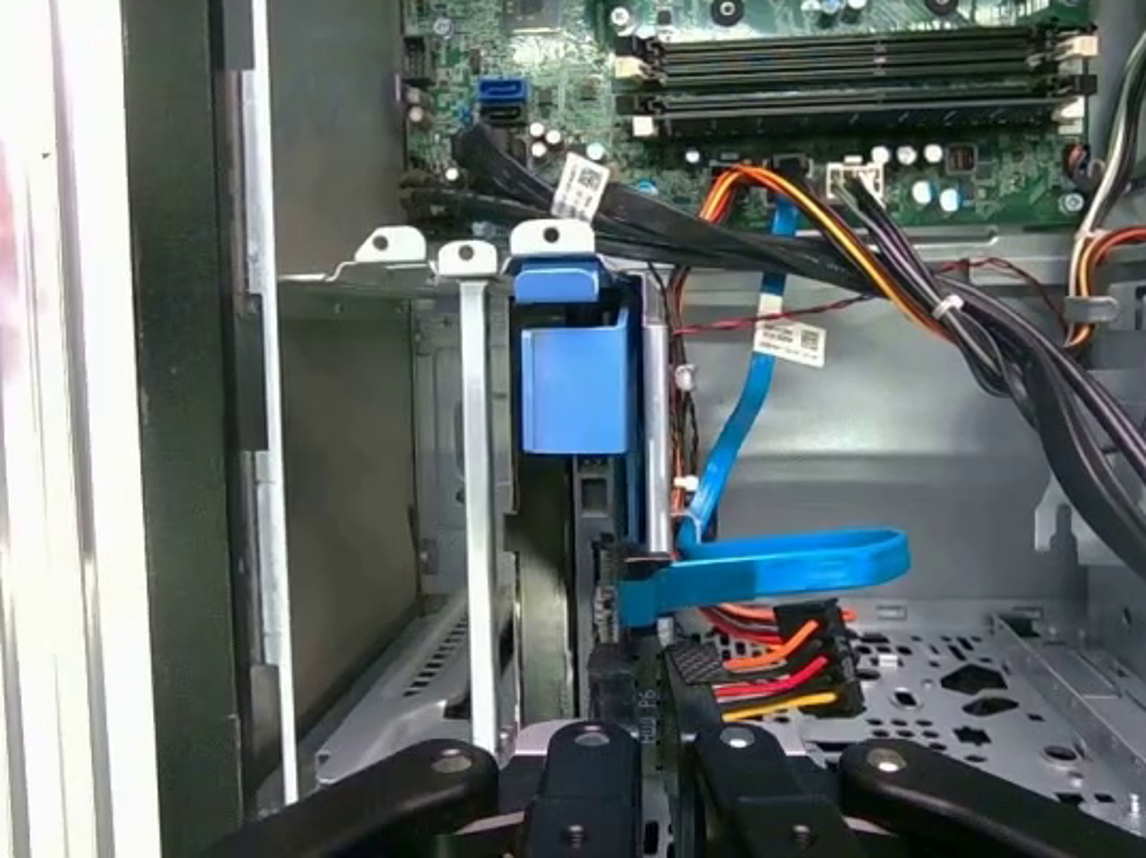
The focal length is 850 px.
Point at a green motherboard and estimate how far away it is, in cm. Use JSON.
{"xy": [499, 1], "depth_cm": 31.3}
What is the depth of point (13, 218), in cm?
35.9
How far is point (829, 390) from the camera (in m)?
0.326
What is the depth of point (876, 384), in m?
0.324
